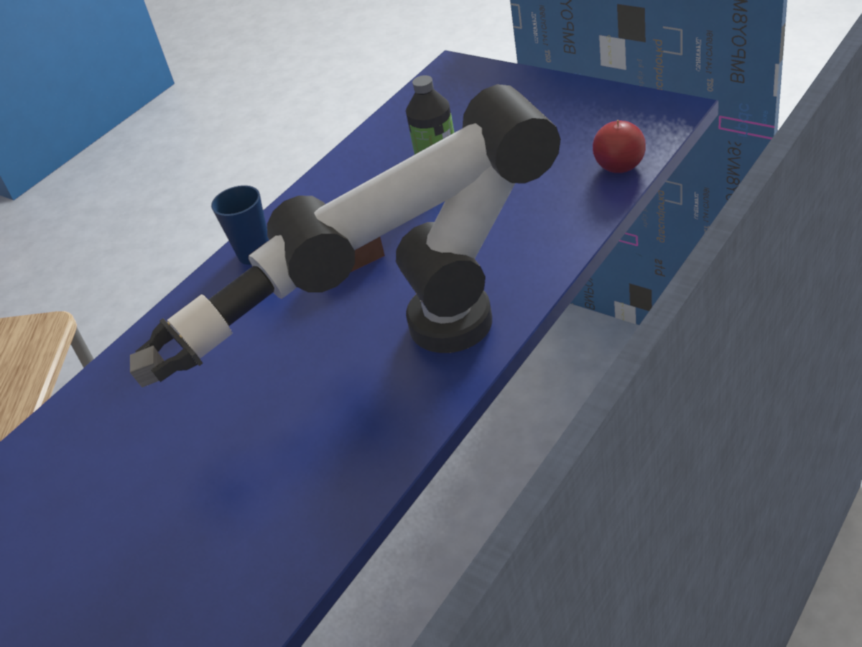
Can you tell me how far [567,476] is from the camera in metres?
0.71

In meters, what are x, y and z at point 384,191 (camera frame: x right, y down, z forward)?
(-0.055, -0.157, 1.234)

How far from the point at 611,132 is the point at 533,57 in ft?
2.26

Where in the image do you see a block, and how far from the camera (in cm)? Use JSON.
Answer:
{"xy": [144, 366], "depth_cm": 120.3}

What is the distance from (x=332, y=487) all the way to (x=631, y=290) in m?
1.39

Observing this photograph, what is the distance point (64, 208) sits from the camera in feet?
10.83

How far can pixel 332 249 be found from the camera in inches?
49.02

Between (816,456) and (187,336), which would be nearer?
(187,336)

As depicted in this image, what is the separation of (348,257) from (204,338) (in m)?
0.20

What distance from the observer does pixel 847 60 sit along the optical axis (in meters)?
1.03

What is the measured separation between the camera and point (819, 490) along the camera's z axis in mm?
1655

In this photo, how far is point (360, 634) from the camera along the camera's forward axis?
2008 mm

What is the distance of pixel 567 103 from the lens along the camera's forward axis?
5.696ft

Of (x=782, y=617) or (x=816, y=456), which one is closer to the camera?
(x=816, y=456)

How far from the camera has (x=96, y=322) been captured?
285.0 centimetres

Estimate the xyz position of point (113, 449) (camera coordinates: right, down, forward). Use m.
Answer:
(-0.401, 0.160, 1.315)

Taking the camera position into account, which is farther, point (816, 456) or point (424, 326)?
point (816, 456)

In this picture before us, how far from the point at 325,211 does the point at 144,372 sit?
28.4cm
